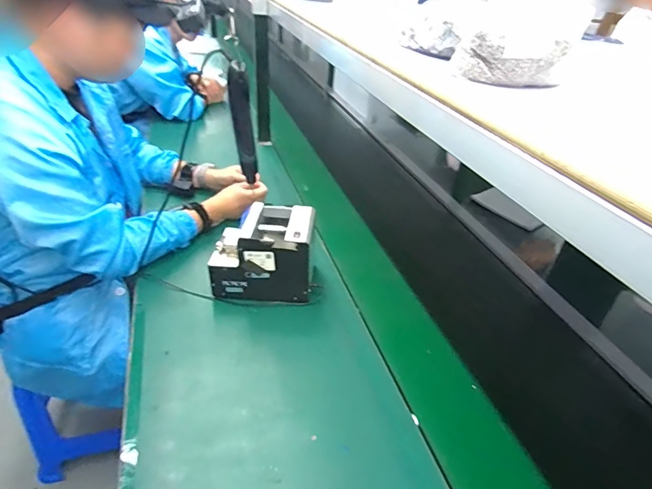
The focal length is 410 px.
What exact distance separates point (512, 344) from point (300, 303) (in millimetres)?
879

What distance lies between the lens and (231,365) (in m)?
0.689

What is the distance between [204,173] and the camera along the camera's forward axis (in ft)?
3.795

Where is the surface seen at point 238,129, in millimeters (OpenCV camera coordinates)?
(-154, -208, 758)

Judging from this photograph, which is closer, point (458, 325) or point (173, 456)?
point (173, 456)

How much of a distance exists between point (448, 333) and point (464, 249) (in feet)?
1.104

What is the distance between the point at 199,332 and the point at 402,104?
4.270ft

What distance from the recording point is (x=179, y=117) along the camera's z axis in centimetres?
168.3

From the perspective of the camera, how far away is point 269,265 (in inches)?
30.19

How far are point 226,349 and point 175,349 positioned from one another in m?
0.082

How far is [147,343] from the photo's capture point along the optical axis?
2.363 ft

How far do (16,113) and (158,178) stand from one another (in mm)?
473

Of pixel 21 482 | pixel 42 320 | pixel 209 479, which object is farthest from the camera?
pixel 21 482

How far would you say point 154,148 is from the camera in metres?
1.223

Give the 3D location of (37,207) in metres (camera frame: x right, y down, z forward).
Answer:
(-0.491, -0.063, 0.757)

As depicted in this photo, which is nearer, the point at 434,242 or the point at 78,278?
the point at 78,278

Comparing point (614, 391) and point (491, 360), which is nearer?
point (614, 391)

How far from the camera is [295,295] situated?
0.811 meters

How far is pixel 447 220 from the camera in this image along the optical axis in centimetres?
170.0

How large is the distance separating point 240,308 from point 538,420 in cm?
98.7

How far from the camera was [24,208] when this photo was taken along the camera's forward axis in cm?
74.9

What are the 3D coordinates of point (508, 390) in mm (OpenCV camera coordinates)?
(595, 476, 1267)

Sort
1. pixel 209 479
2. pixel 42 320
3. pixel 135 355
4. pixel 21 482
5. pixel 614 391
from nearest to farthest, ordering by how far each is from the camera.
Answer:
1. pixel 209 479
2. pixel 135 355
3. pixel 42 320
4. pixel 614 391
5. pixel 21 482
